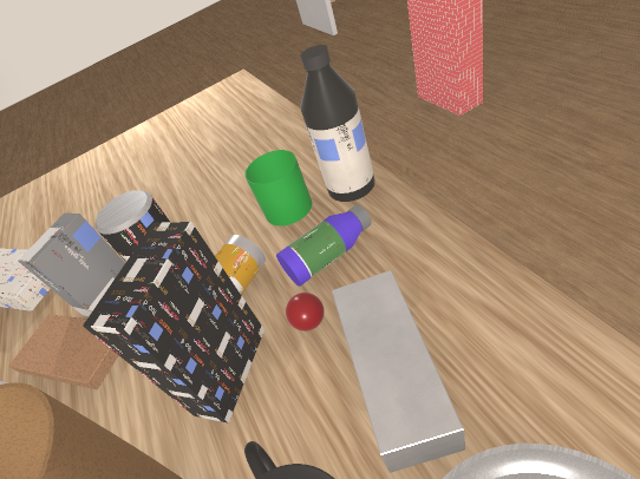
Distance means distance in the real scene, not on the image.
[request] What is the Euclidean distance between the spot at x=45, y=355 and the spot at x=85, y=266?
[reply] 11.6 cm.
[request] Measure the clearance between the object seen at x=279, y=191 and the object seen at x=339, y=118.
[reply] 2.4 cm.
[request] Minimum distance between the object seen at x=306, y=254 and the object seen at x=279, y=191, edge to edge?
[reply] 6.2 cm.
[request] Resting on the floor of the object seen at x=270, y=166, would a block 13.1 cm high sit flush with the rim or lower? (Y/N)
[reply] N.
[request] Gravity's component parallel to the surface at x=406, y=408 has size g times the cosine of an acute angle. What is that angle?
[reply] 90°.
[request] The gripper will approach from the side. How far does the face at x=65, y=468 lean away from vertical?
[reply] 0°.
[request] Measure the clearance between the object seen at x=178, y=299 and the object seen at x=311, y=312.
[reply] 3.2 cm.
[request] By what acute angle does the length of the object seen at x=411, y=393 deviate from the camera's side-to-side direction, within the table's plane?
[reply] 78°.
